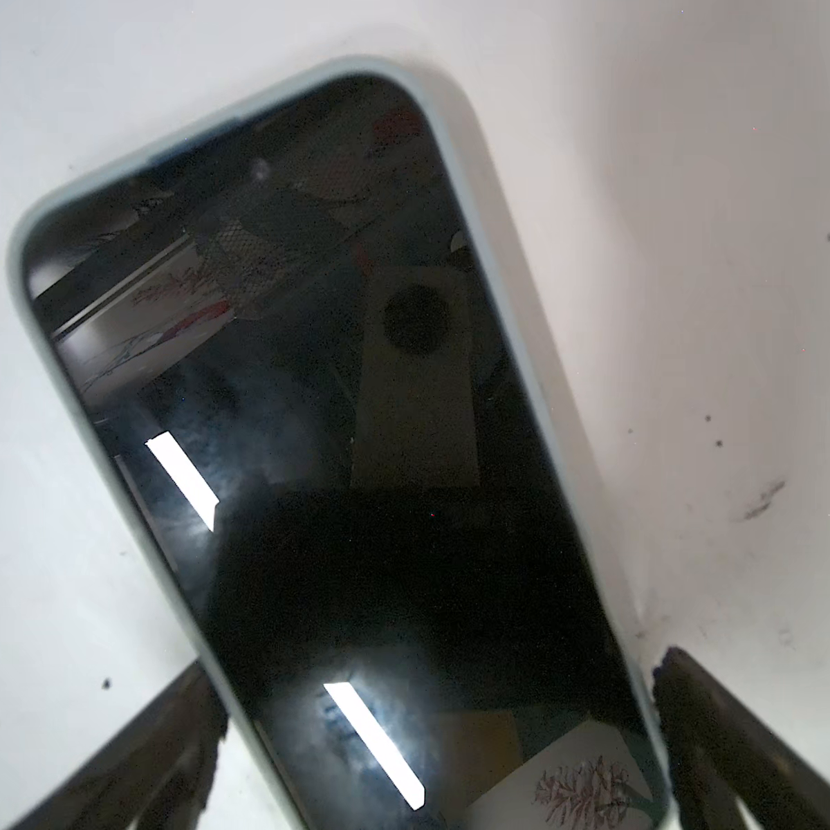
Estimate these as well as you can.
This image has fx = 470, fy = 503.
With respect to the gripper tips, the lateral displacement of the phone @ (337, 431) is 1.7 cm left.
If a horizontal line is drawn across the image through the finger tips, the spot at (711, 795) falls below it.
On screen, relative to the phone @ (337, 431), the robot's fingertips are lower.
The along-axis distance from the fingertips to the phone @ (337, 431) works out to 1.2 cm.
